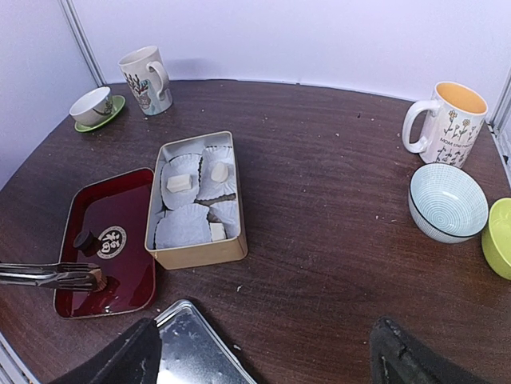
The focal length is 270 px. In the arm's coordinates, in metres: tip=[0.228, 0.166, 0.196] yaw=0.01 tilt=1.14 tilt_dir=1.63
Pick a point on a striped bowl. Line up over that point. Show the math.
Striped bowl: at (448, 204)
Going straight down, the gripper lands at: (286, 368)
Error right in the picture ≈ 0.235 m
Error up in the picture ≈ 0.166 m
Picture right, in the arm's axes = (cos(yaw), sin(yaw)) = (cos(0.01), sin(0.01)) = (1.000, 0.010)
Picture up, in the arm's axes = (-sin(yaw), cos(yaw)) = (-0.010, 1.000)
Move = error right · picture right + error up · picture up = 0.235 · (1.000, 0.010) + 0.166 · (-0.010, 1.000) = (0.233, 0.168) m
Goal = tip + move = (0.228, 0.166) + (0.233, 0.168) = (0.461, 0.334) m
Distance to move = √(0.233² + 0.168²) = 0.287 m
Lined up before the move (within 0.02 m)? 0.287 ≥ 0.02, so no
